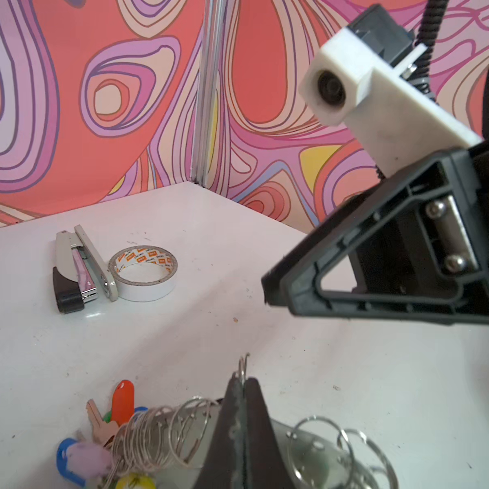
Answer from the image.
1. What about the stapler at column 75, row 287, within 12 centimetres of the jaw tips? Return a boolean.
False
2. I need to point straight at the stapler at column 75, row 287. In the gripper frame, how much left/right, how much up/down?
Left by 19 centimetres; down by 10 centimetres
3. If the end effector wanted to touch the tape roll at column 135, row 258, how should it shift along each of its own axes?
Left by 16 centimetres; down by 12 centimetres; forward by 30 centimetres
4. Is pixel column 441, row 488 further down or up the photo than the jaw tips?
Down
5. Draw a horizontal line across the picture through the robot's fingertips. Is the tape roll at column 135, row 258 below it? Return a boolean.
False
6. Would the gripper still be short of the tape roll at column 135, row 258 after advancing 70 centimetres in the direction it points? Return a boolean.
False
